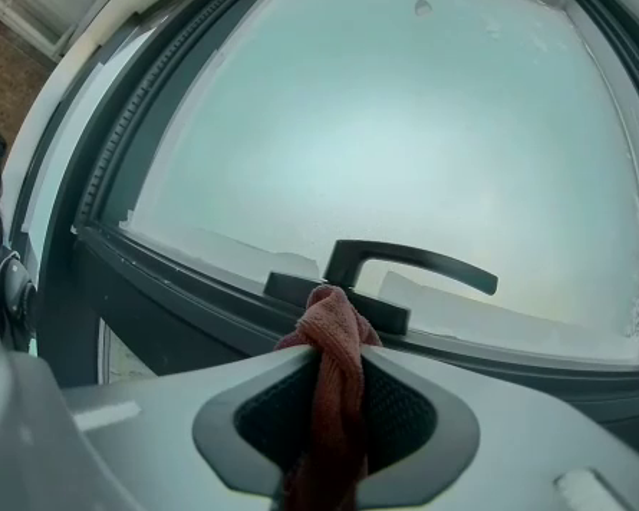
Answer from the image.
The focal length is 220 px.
distance the point at (300, 183) and the dark red cloth at (333, 371)
Answer in m. Answer in a sentence.
That's roughly 0.188 m.
How far is it from the point at (279, 372) over to the point at (440, 99), in m? Tell me briefly.
~0.293 m
Which one's nearer, the point at (430, 162) or the point at (349, 404)? Answer in a sentence.
The closer one is the point at (349, 404).
Which one is less deep in the scene, the dark red cloth at (333, 371) or the point at (300, 183)? Tell me briefly.
Should be the dark red cloth at (333, 371).
How far do you reckon the point at (349, 404) is from the point at (269, 330), in m? Answer in a sentence.
It comes to 0.072 m.
Estimate how far the point at (480, 121) lies from the point at (430, 162) in the physical scene. Answer in m. Tell me briefly.
Somewhere around 0.087 m.
